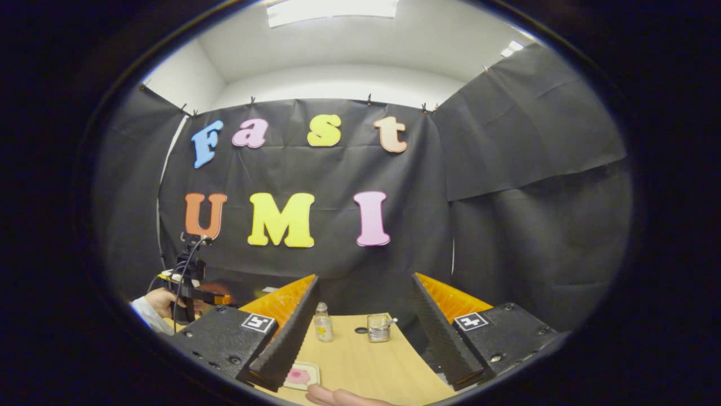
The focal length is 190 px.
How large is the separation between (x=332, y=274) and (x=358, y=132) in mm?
933

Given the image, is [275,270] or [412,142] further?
[412,142]

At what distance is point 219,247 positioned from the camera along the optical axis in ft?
2.446

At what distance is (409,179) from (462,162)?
12.84 inches

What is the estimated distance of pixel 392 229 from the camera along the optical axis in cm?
95.7

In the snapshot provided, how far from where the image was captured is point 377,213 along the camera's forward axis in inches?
37.58

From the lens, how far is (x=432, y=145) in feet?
3.468

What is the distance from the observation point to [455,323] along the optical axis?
64mm

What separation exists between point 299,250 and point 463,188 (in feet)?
3.096

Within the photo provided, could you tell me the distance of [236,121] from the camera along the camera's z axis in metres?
0.855

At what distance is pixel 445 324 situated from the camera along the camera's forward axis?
0.068 meters

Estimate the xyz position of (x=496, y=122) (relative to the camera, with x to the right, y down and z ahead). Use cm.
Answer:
(62.2, -44.0, 57.7)

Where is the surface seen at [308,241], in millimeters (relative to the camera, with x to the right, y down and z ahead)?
(-271, 204, 888)

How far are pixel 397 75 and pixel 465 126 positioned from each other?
0.997m

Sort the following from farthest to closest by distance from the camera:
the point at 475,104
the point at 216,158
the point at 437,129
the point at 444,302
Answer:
1. the point at 437,129
2. the point at 216,158
3. the point at 475,104
4. the point at 444,302

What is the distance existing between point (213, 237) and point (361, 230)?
0.847m

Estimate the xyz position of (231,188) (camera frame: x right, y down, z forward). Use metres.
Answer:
(-0.731, -0.113, 0.820)

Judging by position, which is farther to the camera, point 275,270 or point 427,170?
point 427,170

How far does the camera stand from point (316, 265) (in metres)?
0.858

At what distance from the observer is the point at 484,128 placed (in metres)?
0.666

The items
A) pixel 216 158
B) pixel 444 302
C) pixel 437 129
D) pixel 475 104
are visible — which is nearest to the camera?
pixel 444 302

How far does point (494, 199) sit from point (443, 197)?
14.19 inches

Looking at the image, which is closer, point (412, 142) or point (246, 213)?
point (246, 213)
